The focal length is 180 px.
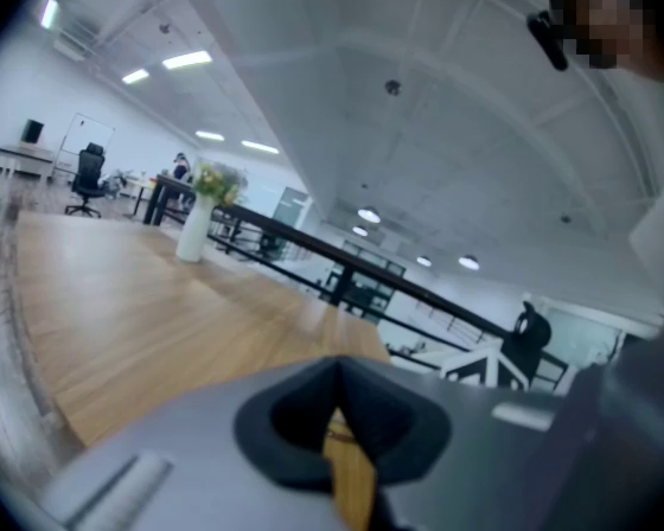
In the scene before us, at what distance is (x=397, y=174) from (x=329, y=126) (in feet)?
6.467

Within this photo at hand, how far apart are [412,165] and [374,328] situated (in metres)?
3.891

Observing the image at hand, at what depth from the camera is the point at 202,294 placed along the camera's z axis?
1.290 feet

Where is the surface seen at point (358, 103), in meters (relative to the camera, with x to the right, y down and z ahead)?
(0.439, -2.732, 2.381)

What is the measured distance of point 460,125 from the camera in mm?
1954

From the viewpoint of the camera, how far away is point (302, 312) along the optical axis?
1.958ft

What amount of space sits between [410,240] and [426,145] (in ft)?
12.463

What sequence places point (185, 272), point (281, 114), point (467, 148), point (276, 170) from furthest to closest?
point (276, 170)
point (467, 148)
point (281, 114)
point (185, 272)

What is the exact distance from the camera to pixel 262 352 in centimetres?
31.1

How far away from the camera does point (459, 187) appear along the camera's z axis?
127.92 inches

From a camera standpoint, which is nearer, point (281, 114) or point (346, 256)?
point (346, 256)

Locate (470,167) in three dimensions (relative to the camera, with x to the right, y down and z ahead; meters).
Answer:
(2.626, -1.882, 2.642)

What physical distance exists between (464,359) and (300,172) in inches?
145.92

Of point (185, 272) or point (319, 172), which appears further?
point (319, 172)

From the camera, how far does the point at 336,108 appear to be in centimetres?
241.7

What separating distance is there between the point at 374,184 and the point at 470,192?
7.776 feet

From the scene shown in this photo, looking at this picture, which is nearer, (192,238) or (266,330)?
(266,330)

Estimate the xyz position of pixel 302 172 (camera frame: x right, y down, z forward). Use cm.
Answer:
(-57.7, -184.5, 327.8)

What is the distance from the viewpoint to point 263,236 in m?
3.850

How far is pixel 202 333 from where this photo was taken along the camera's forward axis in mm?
274

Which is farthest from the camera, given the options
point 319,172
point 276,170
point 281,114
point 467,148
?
point 276,170

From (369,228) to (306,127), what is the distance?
432.8cm

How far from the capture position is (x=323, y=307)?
738 millimetres
